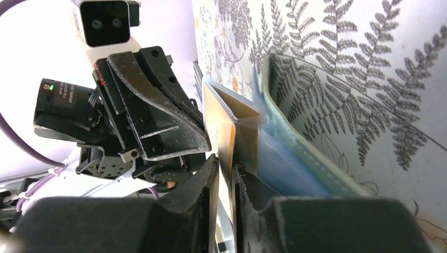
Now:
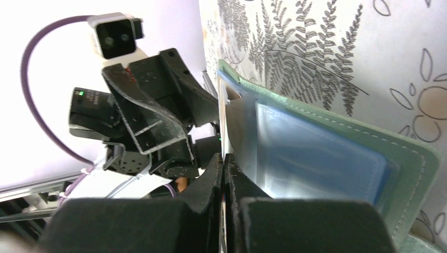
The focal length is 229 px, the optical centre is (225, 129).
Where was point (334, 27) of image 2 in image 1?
[391, 39]
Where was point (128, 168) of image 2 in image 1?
[107, 173]
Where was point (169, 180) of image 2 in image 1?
[154, 184]
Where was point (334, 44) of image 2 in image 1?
[388, 65]
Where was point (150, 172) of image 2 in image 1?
[133, 176]
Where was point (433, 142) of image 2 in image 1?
out of view
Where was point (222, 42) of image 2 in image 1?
[217, 34]
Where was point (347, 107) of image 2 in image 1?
[399, 156]
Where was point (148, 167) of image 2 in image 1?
[130, 170]
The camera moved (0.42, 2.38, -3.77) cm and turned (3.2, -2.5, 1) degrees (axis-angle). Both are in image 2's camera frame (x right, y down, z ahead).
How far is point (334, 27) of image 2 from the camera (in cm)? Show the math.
Same point in image 1: (391, 39)
Lens distortion: small
With the camera's turn undone = (391, 39) rotated by (-3.2, 2.5, -1) degrees = (402, 48)
Parallax in x = 402 − 334 = 68 px
Pixels from centre = 402 − 225 = 177 px
Depth = (focal length × move right − pixels from centre × move ahead) / parallax = (229 × 0.42 − 177 × (-3.77)) / 68 = (96.18 − (-667.29)) / 68 = 763.47 / 68 = 11.2 cm
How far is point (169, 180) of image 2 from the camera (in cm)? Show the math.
Same point in image 1: (154, 184)
Lens distortion: small
With the camera's turn undone = (154, 184) rotated by (-3.2, 2.5, -1) degrees = (165, 198)
Parallax in y = 198 − 180 = 18 px
Pixels from centre = 198 − 129 = 69 px
Depth = (focal length × move down − pixels from centre × move ahead) / parallax = (229 × 2.38 − 69 × (-3.77)) / 18 = (545.02 − (-260.13)) / 18 = 805.15 / 18 = 44.7 cm
